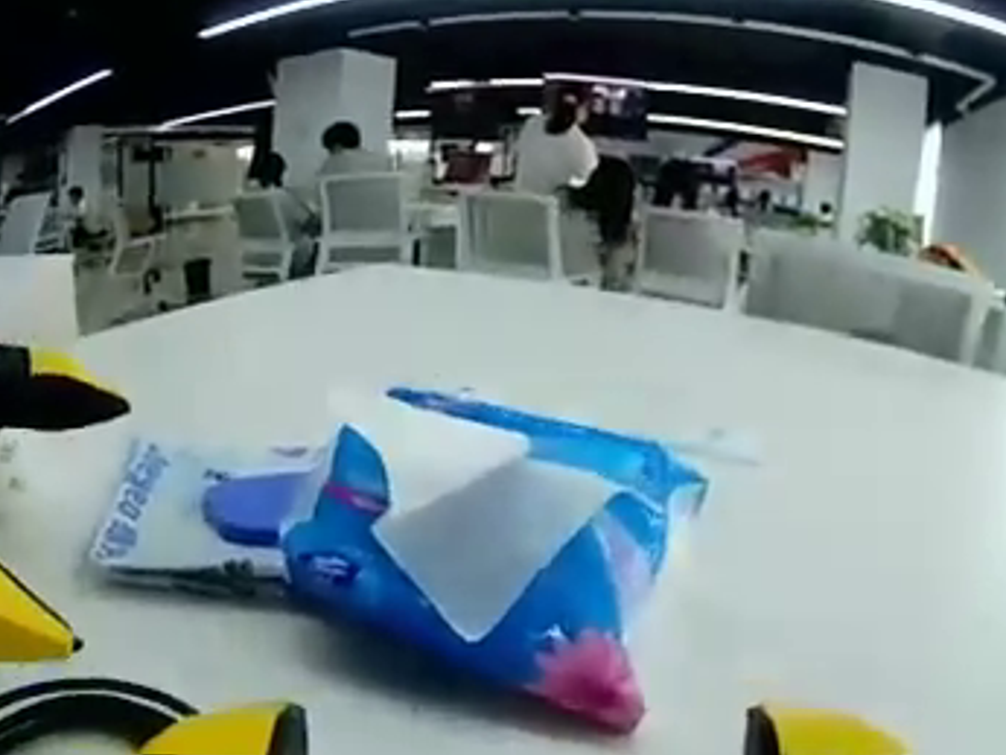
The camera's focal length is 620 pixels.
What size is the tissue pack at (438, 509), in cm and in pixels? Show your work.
True size ≈ 12.2 cm
Edge pixels: (319, 462), (648, 592)
Apparent size = √((648 - 319)² + (592 - 462)²) = 354 px
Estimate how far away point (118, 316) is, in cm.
327.8
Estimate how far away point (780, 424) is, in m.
0.470
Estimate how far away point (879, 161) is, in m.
3.666
